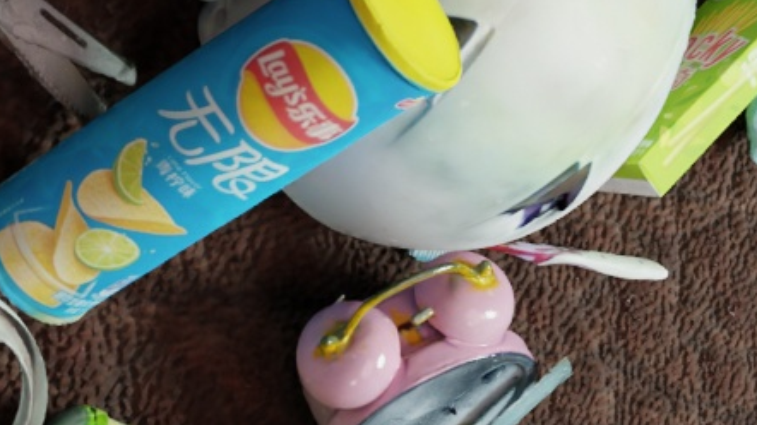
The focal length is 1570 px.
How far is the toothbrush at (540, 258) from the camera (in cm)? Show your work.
Edge pixels: (413, 250), (667, 269)
Real size across the view ≈ 14.4 cm
Apparent size = √((667 − 413)² + (269 − 250)²) = 255 px
Depth = focal length × real size ÷ apparent size = 1570 × 14.4 ÷ 255 = 88.7 cm
